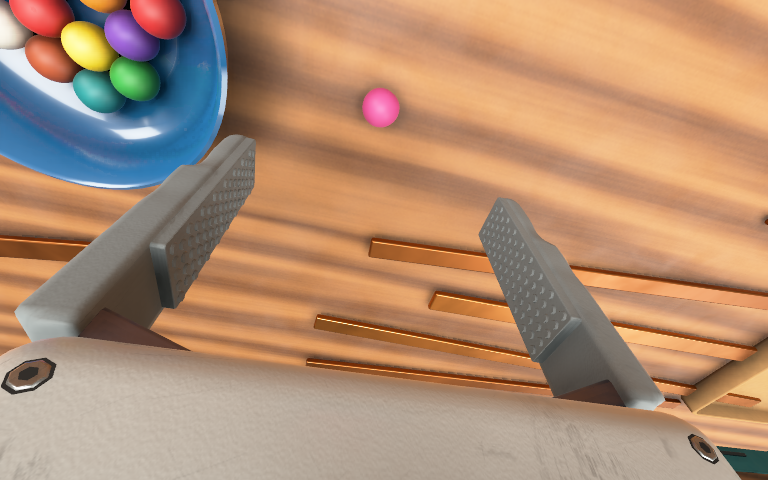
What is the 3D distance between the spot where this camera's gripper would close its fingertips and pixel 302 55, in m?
0.102

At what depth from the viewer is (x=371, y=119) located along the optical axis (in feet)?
0.619

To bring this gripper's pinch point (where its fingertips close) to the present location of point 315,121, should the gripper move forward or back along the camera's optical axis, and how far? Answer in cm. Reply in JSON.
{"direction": "forward", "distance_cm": 6.3}

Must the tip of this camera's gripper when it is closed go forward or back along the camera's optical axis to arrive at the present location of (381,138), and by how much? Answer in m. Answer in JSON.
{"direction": "forward", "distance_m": 0.070}

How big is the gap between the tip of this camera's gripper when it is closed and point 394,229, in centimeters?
11.5

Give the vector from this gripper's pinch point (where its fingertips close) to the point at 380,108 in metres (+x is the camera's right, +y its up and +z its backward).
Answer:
(0.001, 0.052, -0.039)

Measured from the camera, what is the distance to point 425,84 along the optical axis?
0.196m

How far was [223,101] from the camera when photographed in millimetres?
152

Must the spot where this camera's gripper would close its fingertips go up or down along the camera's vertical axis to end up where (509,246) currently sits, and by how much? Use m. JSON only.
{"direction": "down", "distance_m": 0.024}

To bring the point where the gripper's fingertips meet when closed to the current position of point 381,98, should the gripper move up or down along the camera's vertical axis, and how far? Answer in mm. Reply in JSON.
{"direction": "up", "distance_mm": 58}

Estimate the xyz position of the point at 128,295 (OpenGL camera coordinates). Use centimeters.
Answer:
(-5.4, -1.2, -6.9)

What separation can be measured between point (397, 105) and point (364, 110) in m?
0.019

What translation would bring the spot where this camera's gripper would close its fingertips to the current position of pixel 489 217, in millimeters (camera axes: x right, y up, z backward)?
(51, -11, -5)

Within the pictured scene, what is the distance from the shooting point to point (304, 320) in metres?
0.323

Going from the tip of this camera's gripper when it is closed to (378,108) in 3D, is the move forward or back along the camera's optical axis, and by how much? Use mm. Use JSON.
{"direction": "forward", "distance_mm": 39}

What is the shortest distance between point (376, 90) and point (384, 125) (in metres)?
0.019

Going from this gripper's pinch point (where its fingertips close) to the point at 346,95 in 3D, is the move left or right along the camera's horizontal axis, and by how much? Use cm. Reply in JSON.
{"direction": "left", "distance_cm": 2.0}

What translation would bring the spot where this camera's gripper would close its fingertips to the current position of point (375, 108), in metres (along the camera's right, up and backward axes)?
(-0.002, 0.052, -0.039)

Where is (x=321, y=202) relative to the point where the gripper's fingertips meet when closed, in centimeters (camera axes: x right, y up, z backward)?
(-4.4, 0.7, -9.8)

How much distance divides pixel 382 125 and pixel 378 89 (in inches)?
0.76
